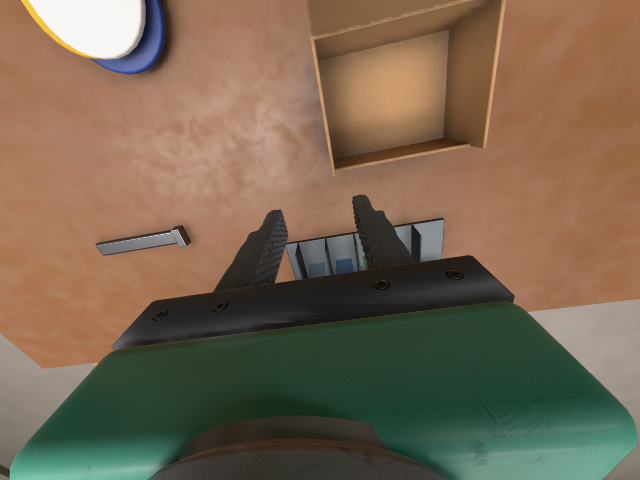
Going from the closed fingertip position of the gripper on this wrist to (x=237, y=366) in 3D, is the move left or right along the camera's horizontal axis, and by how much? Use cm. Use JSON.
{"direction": "left", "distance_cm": 1.8}

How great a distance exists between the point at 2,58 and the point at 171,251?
321 millimetres

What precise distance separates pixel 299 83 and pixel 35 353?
0.90 metres

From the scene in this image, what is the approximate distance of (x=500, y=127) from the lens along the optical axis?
0.33 meters

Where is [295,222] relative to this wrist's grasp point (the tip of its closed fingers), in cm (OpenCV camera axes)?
(-4.2, -1.2, 22.2)

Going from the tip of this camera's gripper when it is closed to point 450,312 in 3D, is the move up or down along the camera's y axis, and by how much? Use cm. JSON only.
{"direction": "down", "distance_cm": 3.6}

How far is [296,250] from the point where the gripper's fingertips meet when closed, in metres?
0.21

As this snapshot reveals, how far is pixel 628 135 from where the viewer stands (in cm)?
33.4

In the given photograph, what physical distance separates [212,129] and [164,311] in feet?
1.11

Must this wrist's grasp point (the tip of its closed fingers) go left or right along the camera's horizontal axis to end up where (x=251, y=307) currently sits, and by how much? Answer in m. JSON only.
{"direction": "left", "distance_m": 0.020}

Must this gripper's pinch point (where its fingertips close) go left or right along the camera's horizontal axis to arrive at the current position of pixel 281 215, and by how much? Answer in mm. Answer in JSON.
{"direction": "left", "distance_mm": 29}

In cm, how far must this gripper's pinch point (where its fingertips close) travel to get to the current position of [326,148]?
20.3

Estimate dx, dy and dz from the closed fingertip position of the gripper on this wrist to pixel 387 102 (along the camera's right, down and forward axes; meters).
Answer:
(0.093, -0.169, 0.131)

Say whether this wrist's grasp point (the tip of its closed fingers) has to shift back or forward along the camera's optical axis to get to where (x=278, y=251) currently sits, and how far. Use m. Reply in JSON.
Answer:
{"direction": "back", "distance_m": 0.029}

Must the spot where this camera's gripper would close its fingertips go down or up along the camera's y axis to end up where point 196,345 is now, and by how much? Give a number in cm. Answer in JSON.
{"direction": "down", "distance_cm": 4.6}

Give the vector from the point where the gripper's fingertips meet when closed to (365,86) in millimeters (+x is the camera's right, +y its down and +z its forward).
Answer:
(61, -185, 123)

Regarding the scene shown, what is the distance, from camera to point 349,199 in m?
0.39

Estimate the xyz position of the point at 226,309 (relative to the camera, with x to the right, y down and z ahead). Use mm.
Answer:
(-29, 21, 72)

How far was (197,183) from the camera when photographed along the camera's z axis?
376 mm

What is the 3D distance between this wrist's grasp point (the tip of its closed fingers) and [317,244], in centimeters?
23.5
